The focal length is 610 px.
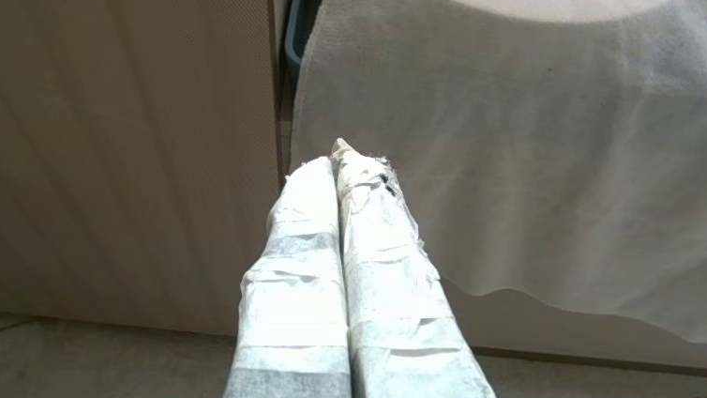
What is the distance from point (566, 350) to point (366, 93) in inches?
18.33

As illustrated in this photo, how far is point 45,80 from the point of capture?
1.114ft

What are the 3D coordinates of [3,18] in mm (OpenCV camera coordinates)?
(-186, -96, 302)

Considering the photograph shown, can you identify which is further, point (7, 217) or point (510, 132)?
point (7, 217)

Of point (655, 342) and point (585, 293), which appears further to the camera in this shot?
point (655, 342)

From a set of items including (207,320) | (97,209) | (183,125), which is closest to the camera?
(183,125)

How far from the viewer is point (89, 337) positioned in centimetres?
71.6

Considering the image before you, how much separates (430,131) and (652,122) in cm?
12.4

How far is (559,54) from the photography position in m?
0.338

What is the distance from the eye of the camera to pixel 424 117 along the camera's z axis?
14.25 inches

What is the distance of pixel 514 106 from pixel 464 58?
0.046m

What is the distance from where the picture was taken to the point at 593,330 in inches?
24.75

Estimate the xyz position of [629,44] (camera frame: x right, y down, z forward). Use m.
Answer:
(0.147, -0.083, 0.344)

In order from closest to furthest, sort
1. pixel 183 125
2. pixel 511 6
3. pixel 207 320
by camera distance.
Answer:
pixel 511 6 → pixel 183 125 → pixel 207 320

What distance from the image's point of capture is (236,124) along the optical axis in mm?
369

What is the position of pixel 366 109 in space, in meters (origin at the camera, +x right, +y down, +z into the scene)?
(0.006, -0.052, 0.356)

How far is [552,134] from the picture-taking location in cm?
37.6

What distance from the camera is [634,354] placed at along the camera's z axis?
68.4 centimetres

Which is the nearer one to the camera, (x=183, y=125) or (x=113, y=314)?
(x=183, y=125)

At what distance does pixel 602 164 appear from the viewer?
0.396 meters

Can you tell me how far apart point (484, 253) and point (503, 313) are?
0.141 meters

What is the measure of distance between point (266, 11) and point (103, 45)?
94mm

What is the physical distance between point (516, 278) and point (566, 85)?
0.715 ft
